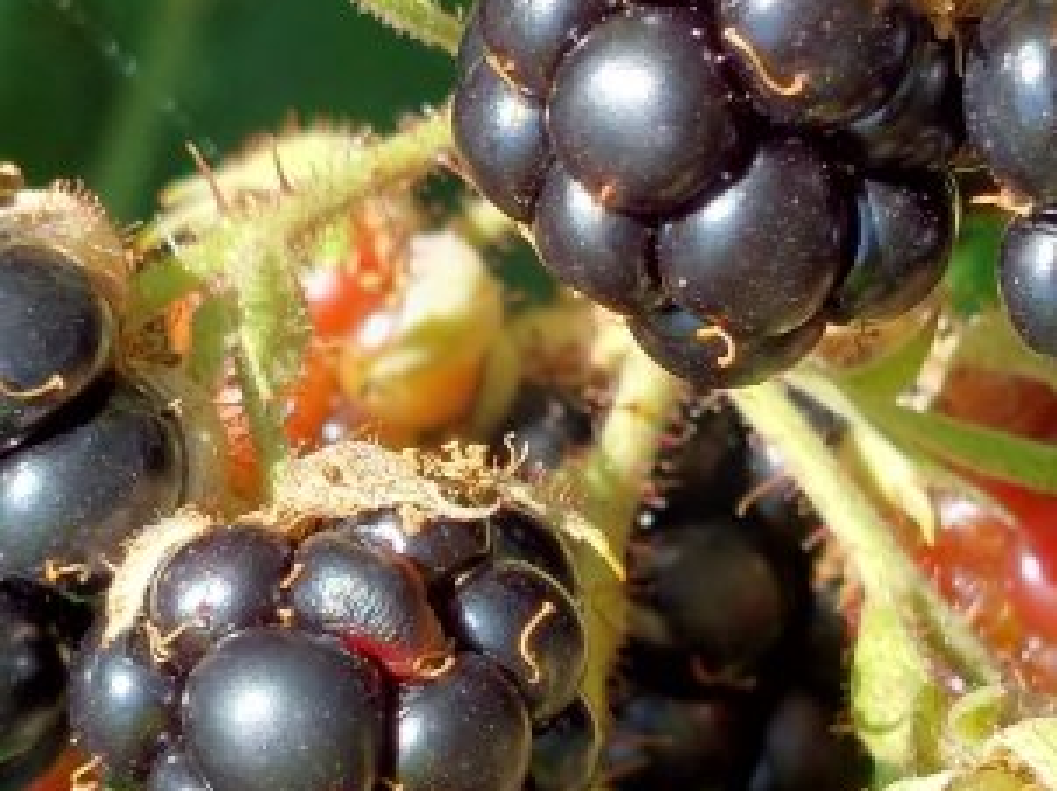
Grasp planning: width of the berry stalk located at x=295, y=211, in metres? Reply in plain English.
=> I'd put it at 0.002 metres.
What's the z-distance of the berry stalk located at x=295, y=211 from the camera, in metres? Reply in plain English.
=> 0.175 metres from the camera.
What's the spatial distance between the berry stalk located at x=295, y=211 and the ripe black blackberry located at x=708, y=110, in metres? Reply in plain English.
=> It's about 0.027 metres.
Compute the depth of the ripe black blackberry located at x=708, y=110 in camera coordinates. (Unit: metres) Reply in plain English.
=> Approximately 0.152 metres.
